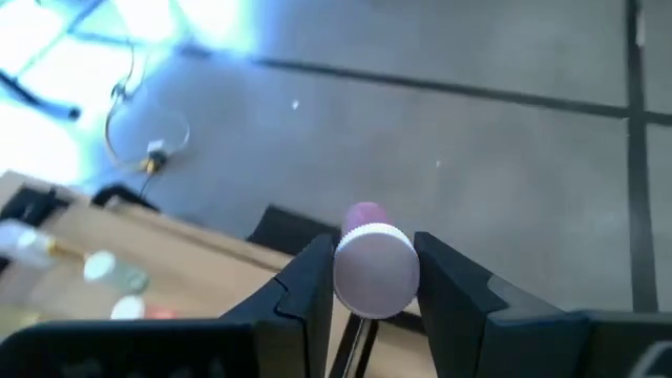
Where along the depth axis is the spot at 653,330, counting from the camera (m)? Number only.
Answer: 0.04
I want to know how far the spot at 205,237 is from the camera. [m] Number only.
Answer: 0.40
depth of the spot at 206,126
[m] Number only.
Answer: 1.75
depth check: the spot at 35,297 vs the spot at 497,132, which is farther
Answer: spot at 497,132
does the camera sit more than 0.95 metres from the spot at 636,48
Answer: yes
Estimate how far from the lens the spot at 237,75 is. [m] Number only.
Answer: 1.93
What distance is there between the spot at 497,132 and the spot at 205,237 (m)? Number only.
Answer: 1.44
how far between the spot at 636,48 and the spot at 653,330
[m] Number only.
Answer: 2.26
